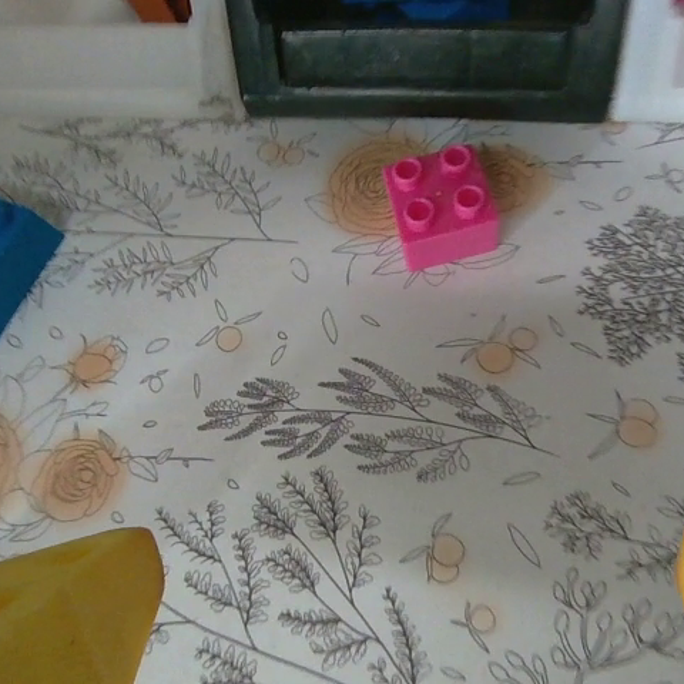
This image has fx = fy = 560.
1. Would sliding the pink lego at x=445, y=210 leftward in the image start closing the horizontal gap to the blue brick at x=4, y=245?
yes
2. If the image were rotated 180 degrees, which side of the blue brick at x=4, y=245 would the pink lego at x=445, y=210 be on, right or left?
left
